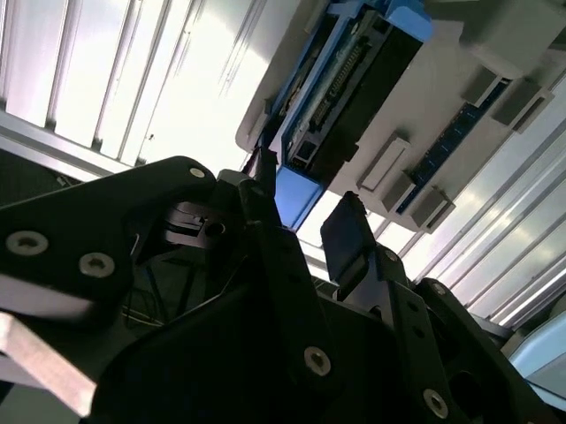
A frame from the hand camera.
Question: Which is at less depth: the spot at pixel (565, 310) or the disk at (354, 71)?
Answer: The disk at (354, 71) is closest.

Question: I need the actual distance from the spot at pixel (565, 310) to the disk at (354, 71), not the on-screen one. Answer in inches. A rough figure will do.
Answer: Somewhere around 16 in.

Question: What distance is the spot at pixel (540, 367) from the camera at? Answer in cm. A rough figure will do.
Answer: Looks like 42 cm.

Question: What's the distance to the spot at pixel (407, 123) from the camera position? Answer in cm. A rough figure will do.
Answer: About 30 cm from the camera.

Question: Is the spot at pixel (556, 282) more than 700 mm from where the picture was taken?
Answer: No

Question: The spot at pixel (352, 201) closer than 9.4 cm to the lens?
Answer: No

